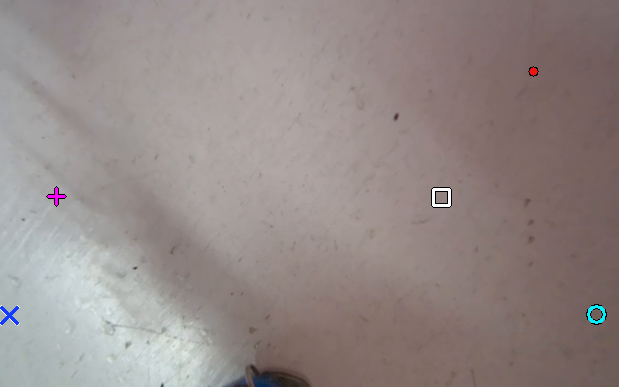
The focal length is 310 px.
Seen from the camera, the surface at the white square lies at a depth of 11.1 centimeters.
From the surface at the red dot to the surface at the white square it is 4.7 centimeters.
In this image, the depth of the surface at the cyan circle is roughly 11.4 centimeters.
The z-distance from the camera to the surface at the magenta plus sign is 9.9 centimeters.
